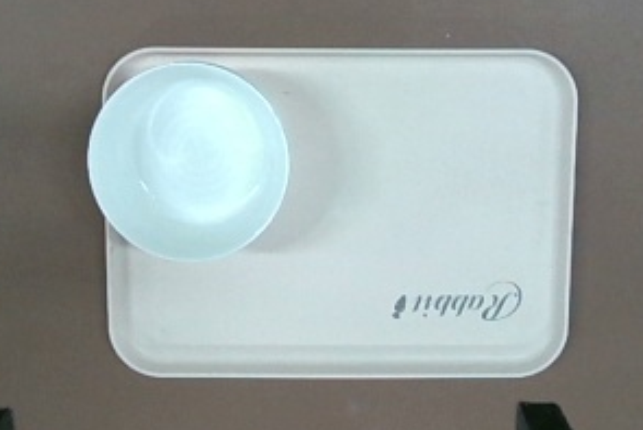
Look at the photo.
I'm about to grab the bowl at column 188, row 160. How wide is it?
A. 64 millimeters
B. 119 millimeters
B. 119 millimeters

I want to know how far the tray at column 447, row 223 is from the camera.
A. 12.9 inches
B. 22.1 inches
B. 22.1 inches

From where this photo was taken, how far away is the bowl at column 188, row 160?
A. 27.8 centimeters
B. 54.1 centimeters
B. 54.1 centimeters

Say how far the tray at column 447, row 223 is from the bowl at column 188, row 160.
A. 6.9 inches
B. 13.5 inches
A. 6.9 inches

